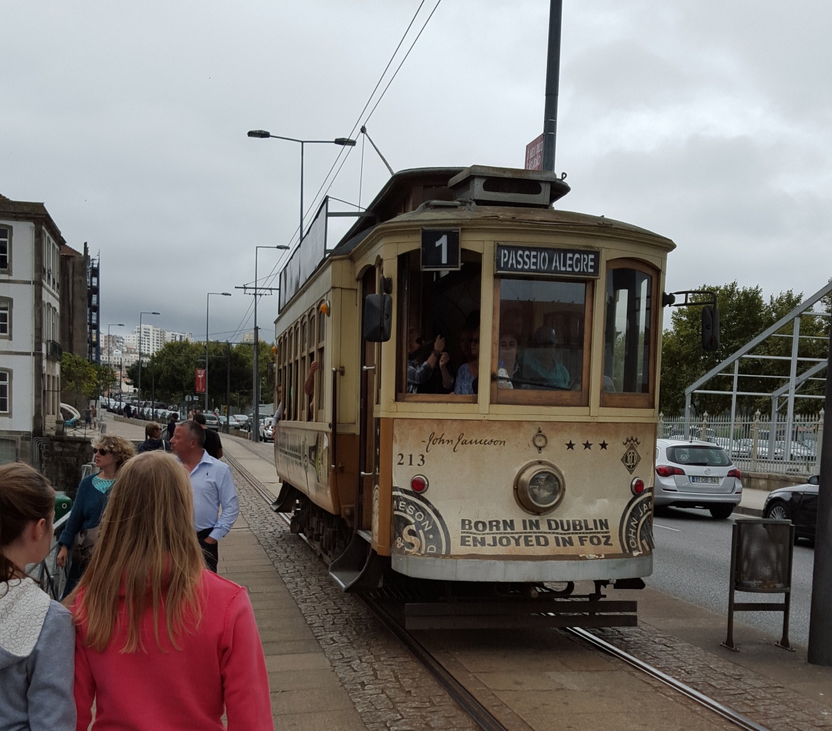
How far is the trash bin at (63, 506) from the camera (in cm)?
1127.3
